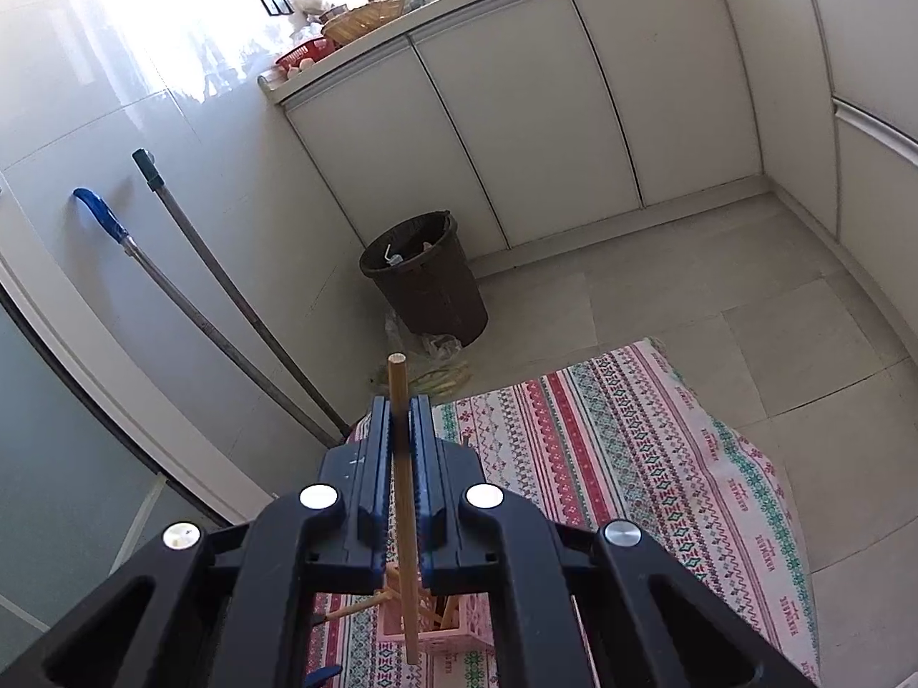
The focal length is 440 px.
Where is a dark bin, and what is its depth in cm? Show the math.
Position in the image: (435, 293)
Edges: (386, 299), (470, 271)
Size in pixels = sqrt((470 - 386)^2 + (299 - 271)^2) = 89 px
Physical size: about 20.9 cm
Depth = focal length * physical size / size in pixels = 440 * 20.9 / 89 = 103.3 cm
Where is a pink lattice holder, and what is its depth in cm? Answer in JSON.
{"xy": [474, 629], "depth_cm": 28.0}
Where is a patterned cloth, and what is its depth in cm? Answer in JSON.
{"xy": [602, 438], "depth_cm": 42.9}
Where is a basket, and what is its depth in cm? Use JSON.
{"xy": [355, 22], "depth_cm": 97.9}
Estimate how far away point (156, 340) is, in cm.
60.8
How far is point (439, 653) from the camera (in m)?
0.317
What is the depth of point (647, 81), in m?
0.829
